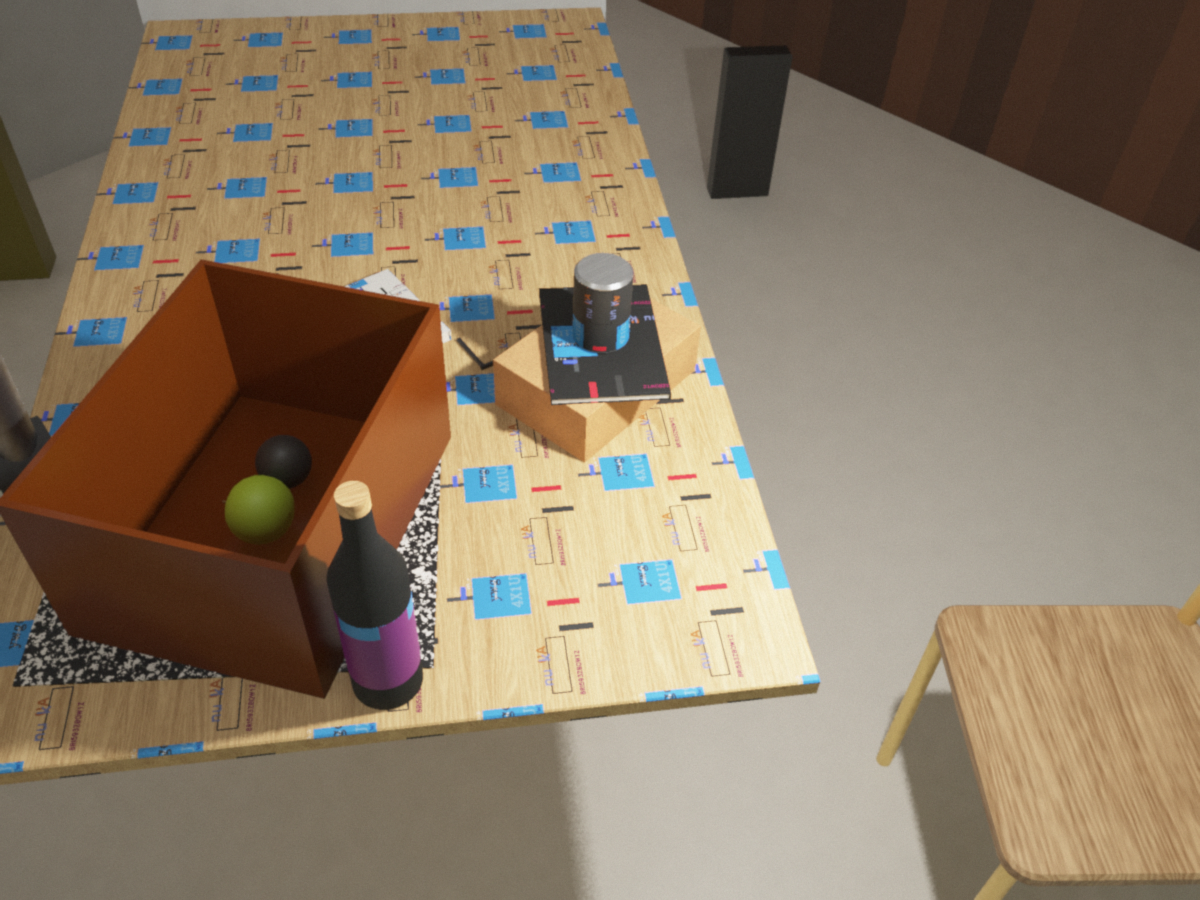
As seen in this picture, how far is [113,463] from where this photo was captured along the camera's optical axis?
3.923ft

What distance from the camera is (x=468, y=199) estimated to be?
5.895 ft

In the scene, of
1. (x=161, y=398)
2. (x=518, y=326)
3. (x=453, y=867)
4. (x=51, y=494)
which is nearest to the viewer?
(x=51, y=494)

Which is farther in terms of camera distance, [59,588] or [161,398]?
[161,398]

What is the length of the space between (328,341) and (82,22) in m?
2.366

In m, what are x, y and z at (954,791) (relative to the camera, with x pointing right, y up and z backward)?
(0.651, -0.627, -2.004)

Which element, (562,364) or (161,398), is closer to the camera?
(161,398)

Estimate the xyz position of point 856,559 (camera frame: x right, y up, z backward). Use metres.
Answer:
(0.557, -0.238, -2.368)

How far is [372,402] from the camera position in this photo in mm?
1397

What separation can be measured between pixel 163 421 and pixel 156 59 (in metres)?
1.122

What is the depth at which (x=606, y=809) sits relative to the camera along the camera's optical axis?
195.5cm

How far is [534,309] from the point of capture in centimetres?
160.8

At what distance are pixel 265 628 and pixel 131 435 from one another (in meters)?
0.309

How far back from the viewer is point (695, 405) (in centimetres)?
148.0

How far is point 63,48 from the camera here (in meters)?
3.104

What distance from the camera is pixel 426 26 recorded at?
2213 millimetres

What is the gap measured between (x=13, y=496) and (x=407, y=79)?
1.277m
